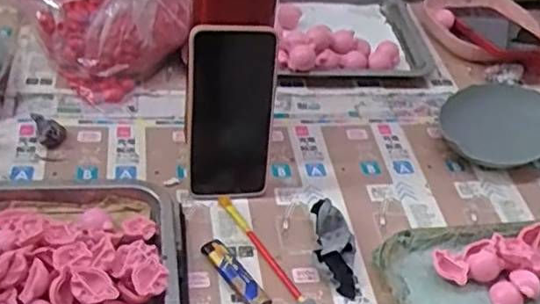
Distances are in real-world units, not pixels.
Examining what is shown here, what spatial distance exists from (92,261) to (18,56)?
12.98 inches

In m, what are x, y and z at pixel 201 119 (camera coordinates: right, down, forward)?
(-0.061, -0.029, 0.571)

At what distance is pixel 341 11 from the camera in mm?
899

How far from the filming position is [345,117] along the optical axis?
28.51 inches

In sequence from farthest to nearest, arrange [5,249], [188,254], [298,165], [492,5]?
[492,5] > [298,165] > [188,254] > [5,249]

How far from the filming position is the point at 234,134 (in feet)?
1.886

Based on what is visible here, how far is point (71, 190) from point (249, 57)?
0.204 meters

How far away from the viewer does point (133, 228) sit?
1.805ft

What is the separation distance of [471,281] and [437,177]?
0.466ft

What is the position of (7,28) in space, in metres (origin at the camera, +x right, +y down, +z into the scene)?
(-0.300, -0.140, 0.742)

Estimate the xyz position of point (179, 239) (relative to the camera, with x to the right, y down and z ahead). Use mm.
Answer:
(-79, 77, 560)

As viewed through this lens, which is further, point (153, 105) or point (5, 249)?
point (153, 105)

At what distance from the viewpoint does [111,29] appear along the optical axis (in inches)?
27.16

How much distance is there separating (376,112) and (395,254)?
0.214 metres

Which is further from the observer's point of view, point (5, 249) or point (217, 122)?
point (217, 122)

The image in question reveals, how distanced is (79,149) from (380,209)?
1.001ft

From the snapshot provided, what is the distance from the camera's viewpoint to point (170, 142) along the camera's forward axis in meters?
0.658

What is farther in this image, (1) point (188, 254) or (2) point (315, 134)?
(2) point (315, 134)

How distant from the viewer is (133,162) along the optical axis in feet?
2.087

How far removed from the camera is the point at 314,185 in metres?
0.641

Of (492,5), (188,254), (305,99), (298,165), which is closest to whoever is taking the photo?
(188,254)

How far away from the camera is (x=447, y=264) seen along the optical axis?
0.559 m

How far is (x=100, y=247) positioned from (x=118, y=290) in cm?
4.3
